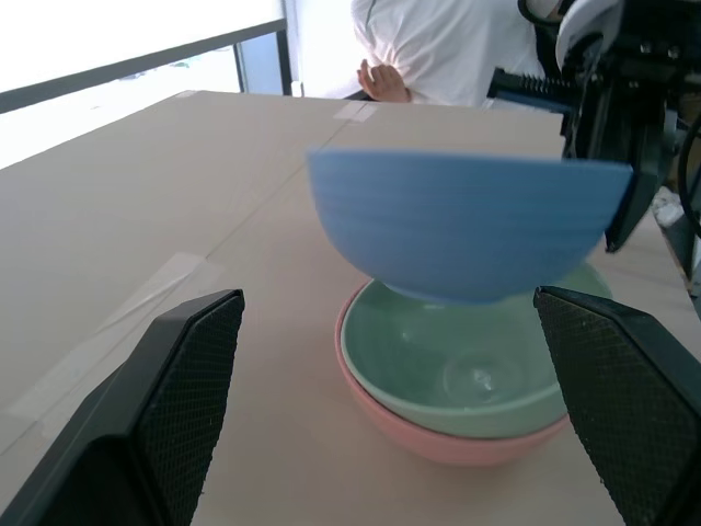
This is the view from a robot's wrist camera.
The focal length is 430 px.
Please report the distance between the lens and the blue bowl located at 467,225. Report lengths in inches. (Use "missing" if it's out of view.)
6 inches
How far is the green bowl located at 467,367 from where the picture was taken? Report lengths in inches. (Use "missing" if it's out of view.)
10 inches
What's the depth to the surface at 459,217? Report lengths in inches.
6 inches
